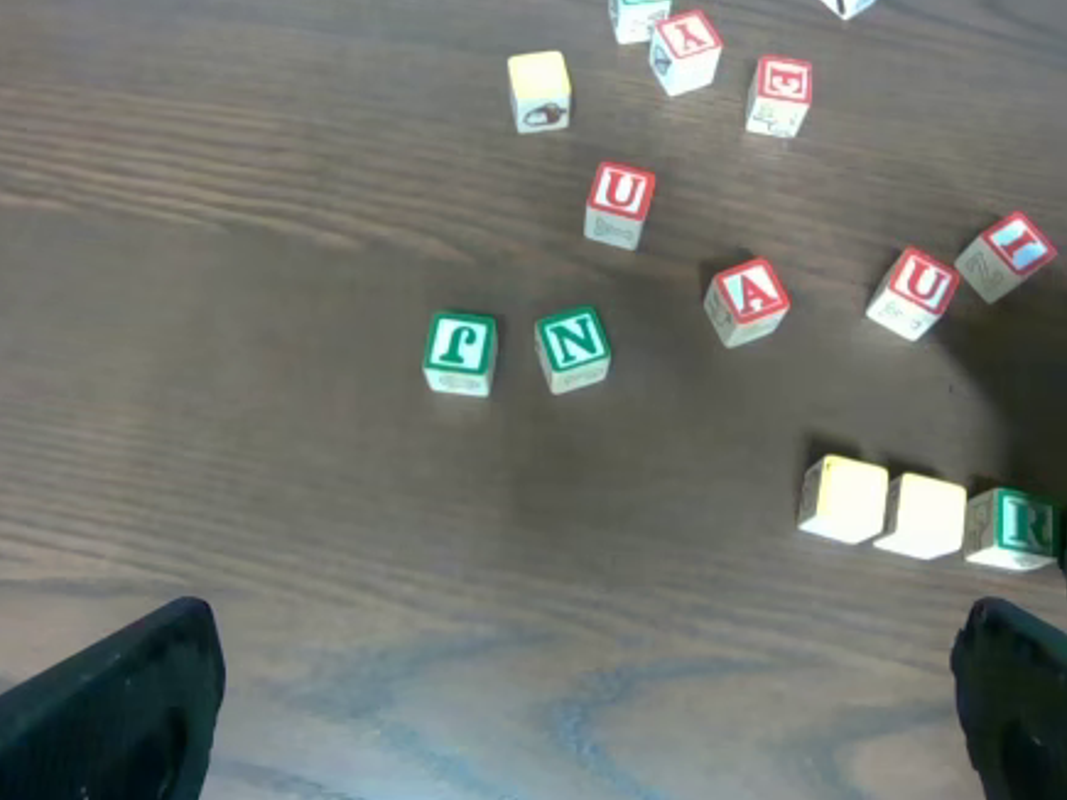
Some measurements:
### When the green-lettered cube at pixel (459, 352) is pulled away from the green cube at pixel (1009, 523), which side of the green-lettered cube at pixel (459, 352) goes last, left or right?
right

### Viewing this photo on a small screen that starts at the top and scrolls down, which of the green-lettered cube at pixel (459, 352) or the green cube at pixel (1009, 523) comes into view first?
the green-lettered cube

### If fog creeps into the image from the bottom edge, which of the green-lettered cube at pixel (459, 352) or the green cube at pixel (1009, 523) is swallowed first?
the green cube

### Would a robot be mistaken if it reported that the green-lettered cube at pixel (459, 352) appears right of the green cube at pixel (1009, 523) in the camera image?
yes

